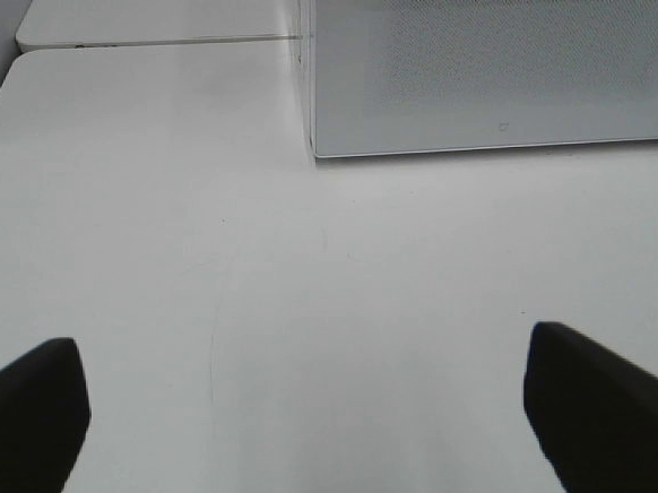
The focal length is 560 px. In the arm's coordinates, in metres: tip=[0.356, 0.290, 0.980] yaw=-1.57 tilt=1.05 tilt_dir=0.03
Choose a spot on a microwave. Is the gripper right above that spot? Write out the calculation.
Microwave: at (404, 76)
Spot straight below the gripper: below the image
Error right in the image ≈ 0.077 m
Error up in the image ≈ 0.357 m
Image right, in the arm's axes = (cos(yaw), sin(yaw)) = (cos(-1.57), sin(-1.57)) = (0.001, -1.000)
Image up, in the arm's axes = (-sin(yaw), cos(yaw)) = (1.000, 0.001)
Move = error right · image right + error up · image up = 0.077 · (0.001, -1.000) + 0.357 · (1.000, 0.001) = (0.357, -0.077) m
Goal = tip + move = (0.356, 0.290) + (0.357, -0.077) = (0.713, 0.213) m
Length of the move = √(0.357² + (-0.077)²) = 0.365 m
Lined up (within 0.02 m)? 0.365 ≥ 0.02, so no
